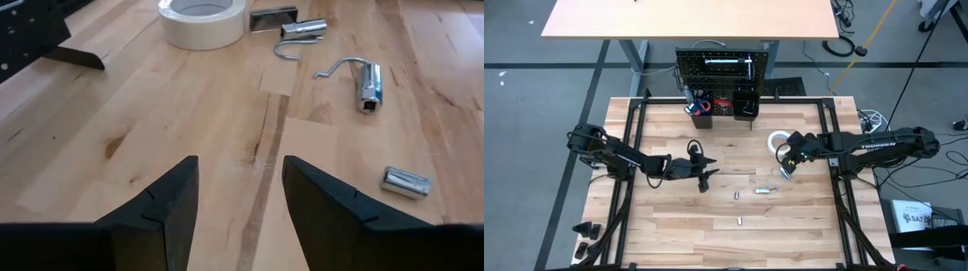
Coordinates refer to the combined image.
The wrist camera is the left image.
[request] Width of the short socket @ (407, 182) please. In millimeters, please. Reply in plain English.
[reply] 16 millimetres wide.
[request] So which is further, the short socket @ (407, 182) or the roll @ (200, 6)? Reply in plain English.
[reply] The roll, I'd say.
[request] How far is the roll @ (200, 6) located from the short socket @ (407, 182)? In millimeters, please. Reply in plain English.
[reply] About 334 millimetres, straight-line.
